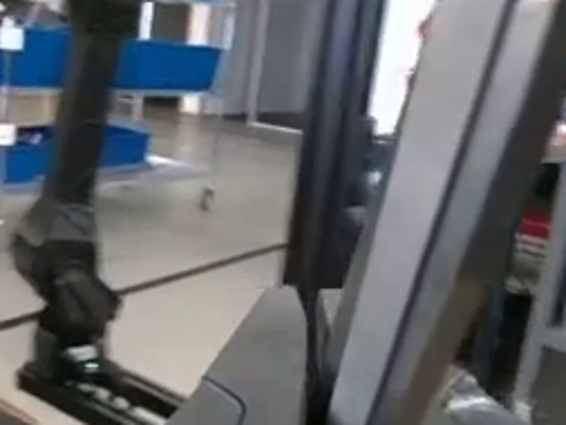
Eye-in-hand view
1. Say the depth of point (186, 224).
around 425.4 cm
2. Say the depth of point (21, 153).
around 362.0 cm
3. Say the depth of point (202, 390).
around 7.2 cm
4. Say the depth of point (12, 345).
around 251.8 cm
5. Say the depth of point (374, 83).
around 45.7 cm
6. Say the depth of point (325, 260).
around 47.3 cm
